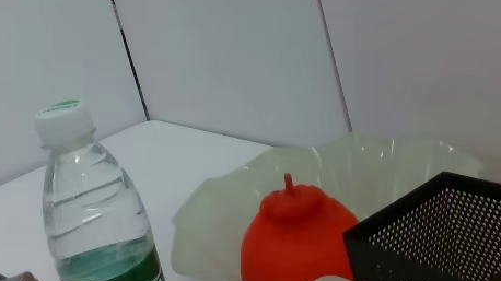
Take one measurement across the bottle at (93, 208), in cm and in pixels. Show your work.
Actual span ≈ 5.7 cm
Endpoints: (44, 223), (139, 196)
Span in pixels = √((139 − 44)² + (223 − 196)²) = 99 px
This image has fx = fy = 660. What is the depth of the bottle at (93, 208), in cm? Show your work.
Depth = focal length × actual span ÷ span in pixels = 660 × 5.7 ÷ 99 = 38.0 cm
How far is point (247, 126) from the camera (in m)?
0.763
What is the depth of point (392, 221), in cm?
31.0
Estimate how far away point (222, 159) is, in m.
0.733
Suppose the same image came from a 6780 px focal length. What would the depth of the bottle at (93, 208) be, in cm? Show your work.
Depth = focal length × actual span ÷ span in pixels = 6780 × 5.7 ÷ 99 = 390.4 cm
